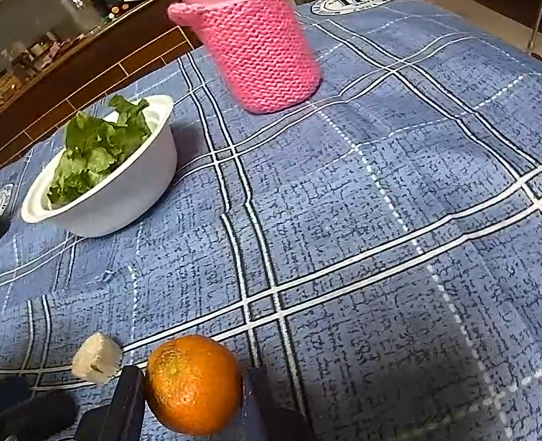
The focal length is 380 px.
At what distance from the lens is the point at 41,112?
1.023 meters

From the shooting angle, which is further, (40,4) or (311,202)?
(40,4)

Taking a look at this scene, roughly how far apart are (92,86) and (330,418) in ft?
3.762

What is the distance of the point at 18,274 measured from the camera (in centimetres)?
30.4

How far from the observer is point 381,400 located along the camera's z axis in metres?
0.127

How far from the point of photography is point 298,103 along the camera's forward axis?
303 mm

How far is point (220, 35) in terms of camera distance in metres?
0.258

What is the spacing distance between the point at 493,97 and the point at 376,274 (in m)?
0.154

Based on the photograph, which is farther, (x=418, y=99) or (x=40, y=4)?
(x=40, y=4)

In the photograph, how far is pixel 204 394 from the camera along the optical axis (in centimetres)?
10.5

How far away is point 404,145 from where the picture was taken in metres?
0.214

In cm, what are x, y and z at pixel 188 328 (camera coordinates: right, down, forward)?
(-4.2, 5.5, 18.6)

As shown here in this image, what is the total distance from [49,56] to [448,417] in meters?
1.386

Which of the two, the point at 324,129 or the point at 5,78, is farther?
the point at 5,78

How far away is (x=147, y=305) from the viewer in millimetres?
211

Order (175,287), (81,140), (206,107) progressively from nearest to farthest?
(175,287) → (81,140) → (206,107)

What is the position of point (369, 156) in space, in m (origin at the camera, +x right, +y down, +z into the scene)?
(0.059, -0.038, 0.218)

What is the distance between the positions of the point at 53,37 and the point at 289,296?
1.331 meters

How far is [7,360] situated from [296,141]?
0.258 metres

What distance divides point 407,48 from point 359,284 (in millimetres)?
231

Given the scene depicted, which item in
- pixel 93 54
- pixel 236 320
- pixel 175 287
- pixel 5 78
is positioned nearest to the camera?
pixel 236 320

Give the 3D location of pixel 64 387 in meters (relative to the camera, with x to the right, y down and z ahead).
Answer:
(-0.120, 0.097, 0.185)

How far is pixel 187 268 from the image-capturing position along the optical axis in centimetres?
21.8
